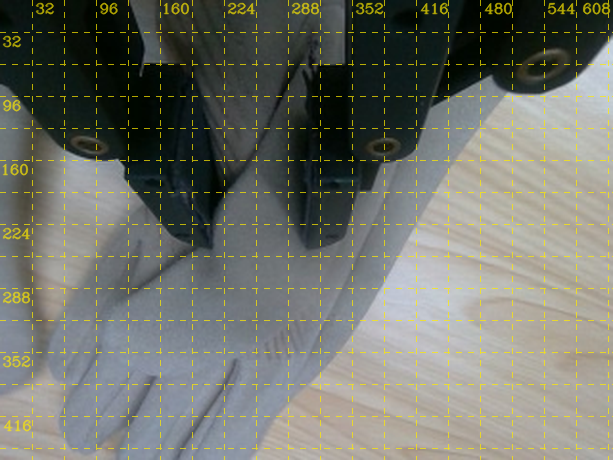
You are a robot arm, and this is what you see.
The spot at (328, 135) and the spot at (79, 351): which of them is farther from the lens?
spot at (79, 351)
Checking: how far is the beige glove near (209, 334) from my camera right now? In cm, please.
10.8
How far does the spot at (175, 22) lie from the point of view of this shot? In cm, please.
8.4
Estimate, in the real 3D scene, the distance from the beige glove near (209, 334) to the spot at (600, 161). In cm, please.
11.7
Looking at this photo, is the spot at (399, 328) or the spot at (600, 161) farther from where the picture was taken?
spot at (399, 328)
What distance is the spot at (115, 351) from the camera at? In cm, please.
11.3
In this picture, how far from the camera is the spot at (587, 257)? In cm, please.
12.7
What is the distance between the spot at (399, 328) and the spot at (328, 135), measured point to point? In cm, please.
8.2
